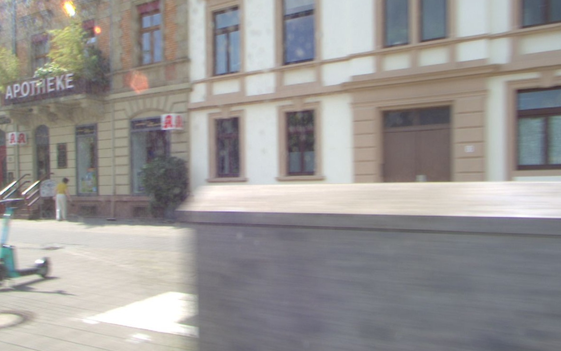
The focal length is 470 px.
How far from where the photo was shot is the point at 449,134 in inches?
505

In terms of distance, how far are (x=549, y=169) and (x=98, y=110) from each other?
14479 millimetres

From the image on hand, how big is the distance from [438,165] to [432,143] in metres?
0.56

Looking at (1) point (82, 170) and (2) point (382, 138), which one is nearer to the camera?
(2) point (382, 138)

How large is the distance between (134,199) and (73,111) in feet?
15.6

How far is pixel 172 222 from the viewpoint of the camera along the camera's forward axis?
50.0ft

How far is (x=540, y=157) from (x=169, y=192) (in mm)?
10253

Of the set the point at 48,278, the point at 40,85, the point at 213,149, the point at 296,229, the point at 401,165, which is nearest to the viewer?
the point at 296,229

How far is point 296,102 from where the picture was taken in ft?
47.0

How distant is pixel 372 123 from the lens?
43.4 feet

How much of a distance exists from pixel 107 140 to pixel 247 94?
6.28 m

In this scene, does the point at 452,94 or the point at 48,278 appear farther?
the point at 452,94

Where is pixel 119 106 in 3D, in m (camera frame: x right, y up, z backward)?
(-6.06, 2.50, -17.07)

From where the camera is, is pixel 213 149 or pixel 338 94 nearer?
pixel 338 94

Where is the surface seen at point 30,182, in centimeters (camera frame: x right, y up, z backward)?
(-1097, -28, -1936)

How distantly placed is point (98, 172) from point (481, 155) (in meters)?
13.3

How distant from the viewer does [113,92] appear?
1720cm

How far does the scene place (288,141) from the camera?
14659 mm

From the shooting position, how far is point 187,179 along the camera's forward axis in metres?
15.7

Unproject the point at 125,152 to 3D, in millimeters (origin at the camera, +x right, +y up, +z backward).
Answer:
(-5814, 840, -16954)

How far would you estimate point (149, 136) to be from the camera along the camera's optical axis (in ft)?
59.3

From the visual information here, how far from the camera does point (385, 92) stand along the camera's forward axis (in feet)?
43.2

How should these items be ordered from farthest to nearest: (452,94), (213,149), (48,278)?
(213,149) → (452,94) → (48,278)
